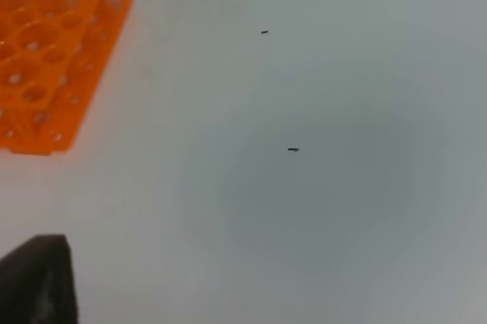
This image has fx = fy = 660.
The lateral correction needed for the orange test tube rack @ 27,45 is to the left.
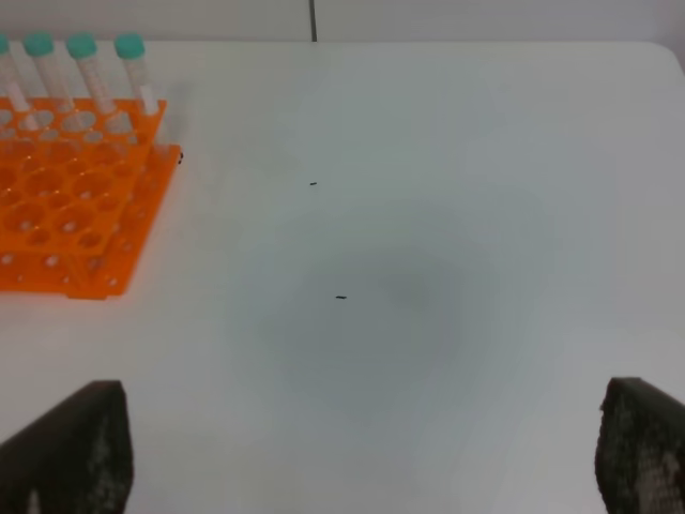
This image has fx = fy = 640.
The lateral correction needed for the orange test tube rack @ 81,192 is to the left.
